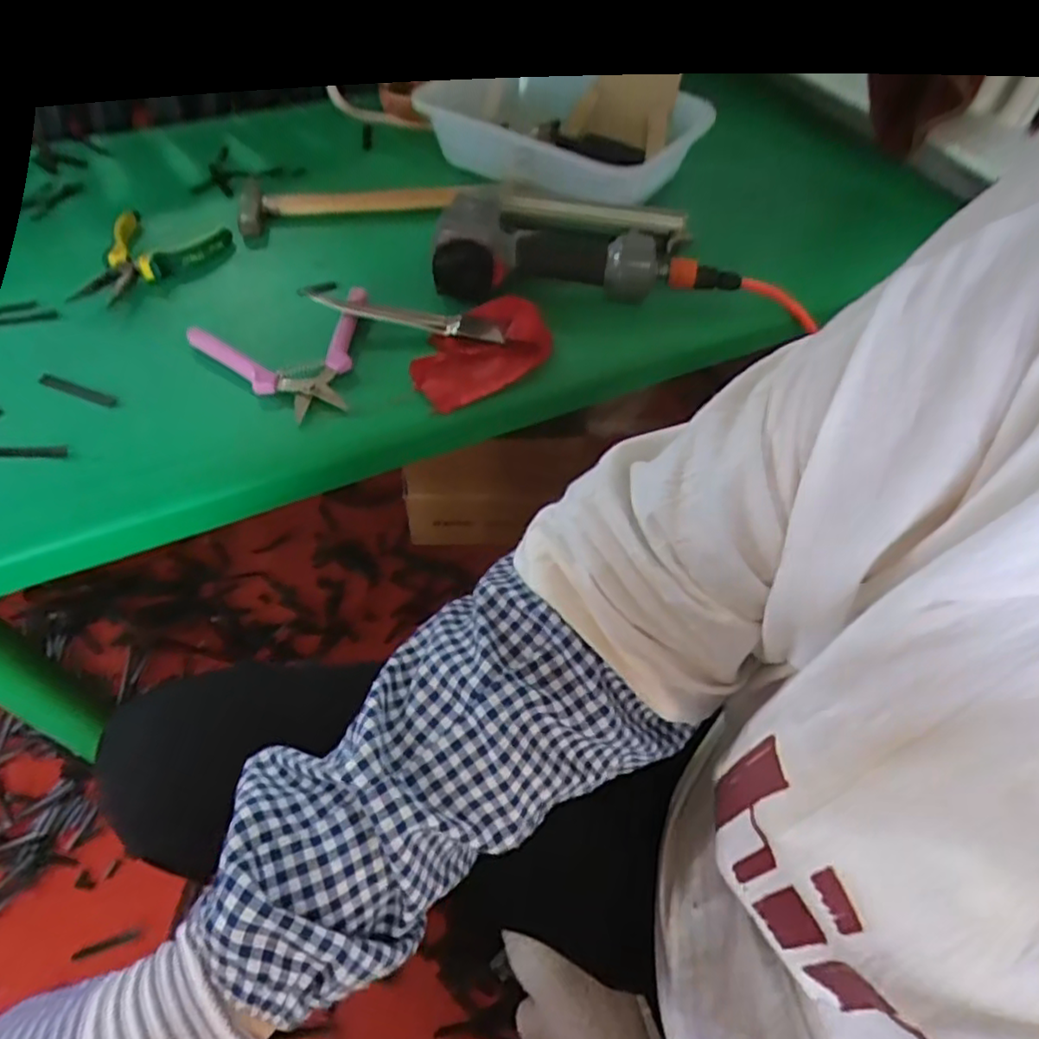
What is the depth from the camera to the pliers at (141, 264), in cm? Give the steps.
Edges: (66, 302), (230, 230)
Actual size parallel to the image plane ≈ 16.1 cm
Size in the image = √((230 − 66)² + (302 − 230)²) = 179 px
Focal length ≈ 660 px
Depth = focal length × actual size ÷ size in the image = 660 × 16.1 ÷ 179 = 59.4 cm
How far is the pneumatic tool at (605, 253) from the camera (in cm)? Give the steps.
Edges: (432, 280), (741, 276)
Actual size parallel to the image plane ≈ 28.5 cm
Size in the image = √((741 − 432)² + (280 − 276)²) = 309 px
Depth = focal length × actual size ÷ size in the image = 660 × 28.5 ÷ 309 = 60.9 cm
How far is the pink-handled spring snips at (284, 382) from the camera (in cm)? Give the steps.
Edges: (188, 340), (367, 297)
Actual size parallel to the image plane ≈ 14.8 cm
Size in the image = √((367 − 188)² + (340 − 297)²) = 184 px
Depth = focal length × actual size ÷ size in the image = 660 × 14.8 ÷ 184 = 53.1 cm
